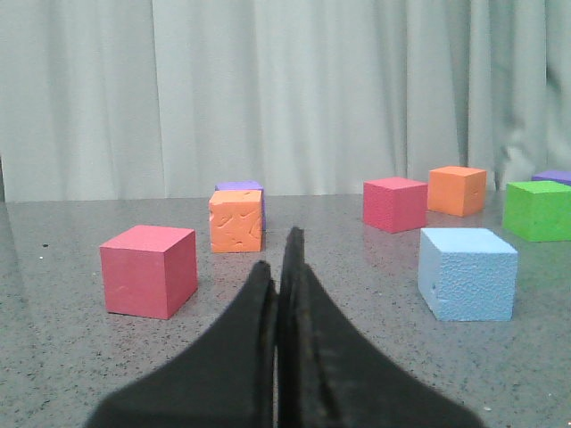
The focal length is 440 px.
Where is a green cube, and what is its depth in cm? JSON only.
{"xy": [538, 205], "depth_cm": 52.4}
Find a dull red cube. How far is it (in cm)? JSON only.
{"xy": [149, 260], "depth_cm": 36.2}
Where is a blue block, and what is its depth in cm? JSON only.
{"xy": [467, 265], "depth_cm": 34.8}
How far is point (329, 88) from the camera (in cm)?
75.6
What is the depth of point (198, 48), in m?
0.745
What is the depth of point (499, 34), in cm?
75.9
